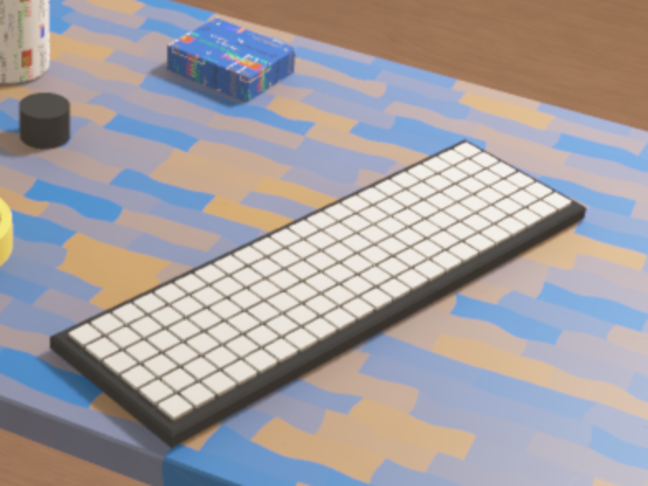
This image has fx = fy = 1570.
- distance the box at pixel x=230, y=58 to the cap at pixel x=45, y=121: 0.2 m
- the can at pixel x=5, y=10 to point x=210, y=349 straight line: 0.4 m
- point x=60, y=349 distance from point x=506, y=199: 0.4 m
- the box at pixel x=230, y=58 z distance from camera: 1.4 m
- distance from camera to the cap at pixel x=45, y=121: 1.3 m
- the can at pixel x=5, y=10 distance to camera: 1.3 m
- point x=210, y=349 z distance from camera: 1.1 m
